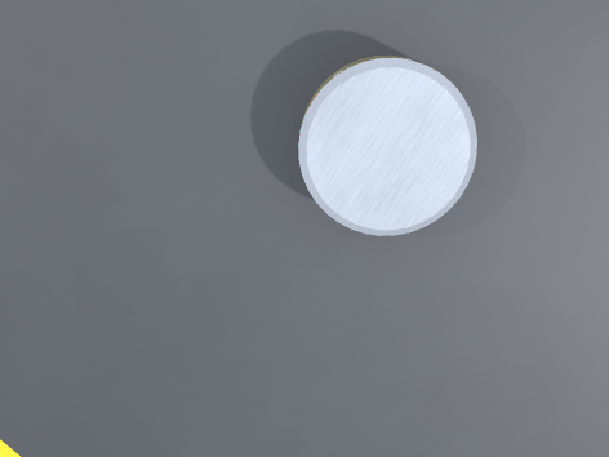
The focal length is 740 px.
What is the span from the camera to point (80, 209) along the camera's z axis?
396mm

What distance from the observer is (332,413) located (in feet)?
1.395

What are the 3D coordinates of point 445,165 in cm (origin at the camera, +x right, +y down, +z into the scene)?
(6.7, -3.0, 34.9)

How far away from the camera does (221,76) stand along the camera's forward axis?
376mm

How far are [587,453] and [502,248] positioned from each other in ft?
0.458

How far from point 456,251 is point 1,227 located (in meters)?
0.246

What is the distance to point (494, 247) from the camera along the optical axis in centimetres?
39.5

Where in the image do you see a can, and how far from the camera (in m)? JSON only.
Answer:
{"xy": [387, 145], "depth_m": 0.347}

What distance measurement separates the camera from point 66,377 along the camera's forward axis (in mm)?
423

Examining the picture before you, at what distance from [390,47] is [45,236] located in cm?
20.9

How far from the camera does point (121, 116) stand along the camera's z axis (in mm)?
382

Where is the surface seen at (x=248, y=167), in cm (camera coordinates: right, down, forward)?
(-2.9, -3.2, 38.8)

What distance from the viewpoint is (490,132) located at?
0.379 metres

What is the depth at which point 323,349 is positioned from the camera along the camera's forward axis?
1.359 feet
